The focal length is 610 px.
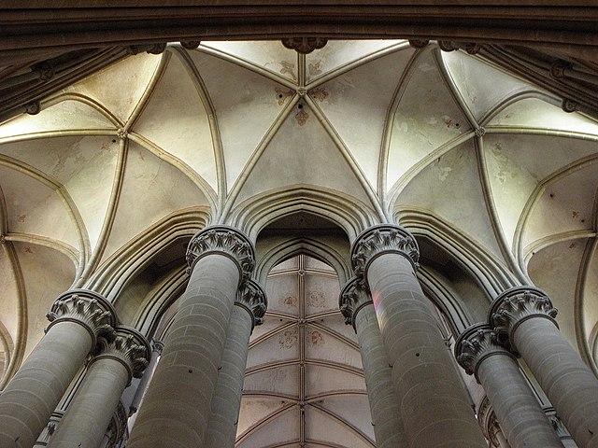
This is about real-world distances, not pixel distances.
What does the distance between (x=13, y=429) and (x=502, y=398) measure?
650 cm

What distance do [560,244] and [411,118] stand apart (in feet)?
13.0

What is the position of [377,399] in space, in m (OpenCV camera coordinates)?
(1.03, 2.31, 8.06)

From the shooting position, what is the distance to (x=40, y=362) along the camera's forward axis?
8.22 metres

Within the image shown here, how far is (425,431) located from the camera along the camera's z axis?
5.96 metres

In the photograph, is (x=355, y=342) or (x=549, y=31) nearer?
(x=549, y=31)

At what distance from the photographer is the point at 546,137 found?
39.0 feet

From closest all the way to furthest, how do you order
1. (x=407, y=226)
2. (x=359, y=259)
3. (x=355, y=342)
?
1. (x=359, y=259)
2. (x=407, y=226)
3. (x=355, y=342)

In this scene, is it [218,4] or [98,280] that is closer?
[218,4]

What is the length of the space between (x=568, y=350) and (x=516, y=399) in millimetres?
1050

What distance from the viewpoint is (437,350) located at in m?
6.86

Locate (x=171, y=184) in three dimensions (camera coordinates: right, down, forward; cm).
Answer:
(-254, -79, 1223)

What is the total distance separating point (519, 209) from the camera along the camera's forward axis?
12.2m

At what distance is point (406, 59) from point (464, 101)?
4.75 ft

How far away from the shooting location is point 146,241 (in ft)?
38.9

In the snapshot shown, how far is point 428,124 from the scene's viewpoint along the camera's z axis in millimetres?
12438

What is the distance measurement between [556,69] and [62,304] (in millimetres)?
7682

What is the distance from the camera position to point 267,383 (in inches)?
659

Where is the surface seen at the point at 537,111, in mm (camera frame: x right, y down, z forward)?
(4675, -2205, 12000)

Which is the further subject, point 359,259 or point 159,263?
point 159,263

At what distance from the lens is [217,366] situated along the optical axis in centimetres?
707

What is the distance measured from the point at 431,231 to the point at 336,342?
17.6 ft

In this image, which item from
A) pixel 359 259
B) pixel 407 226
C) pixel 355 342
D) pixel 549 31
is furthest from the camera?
pixel 355 342
